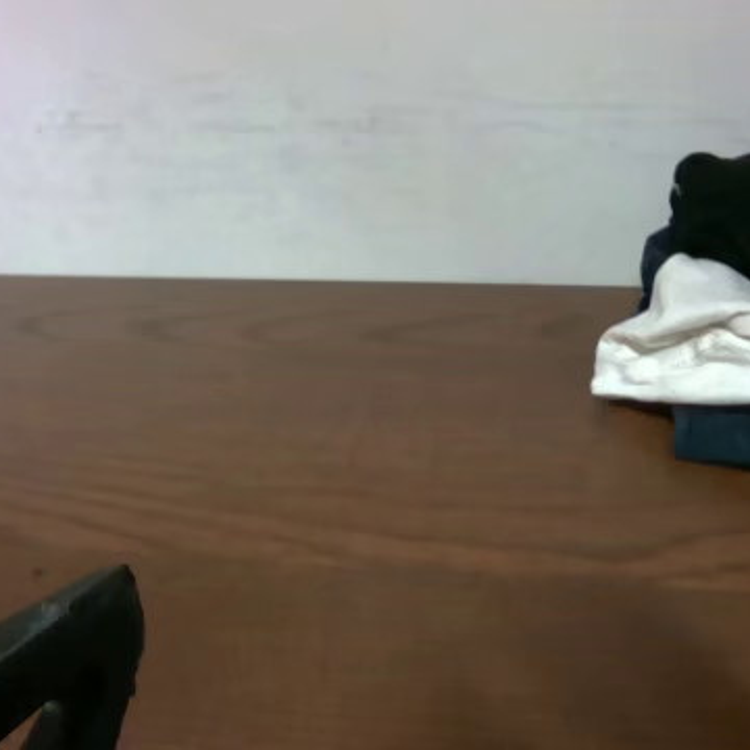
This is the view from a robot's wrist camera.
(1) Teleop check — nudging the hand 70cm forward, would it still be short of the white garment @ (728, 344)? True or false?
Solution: false
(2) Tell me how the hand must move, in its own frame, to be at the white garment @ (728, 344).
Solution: right: 14.5cm, down: 7.4cm and forward: 28.5cm
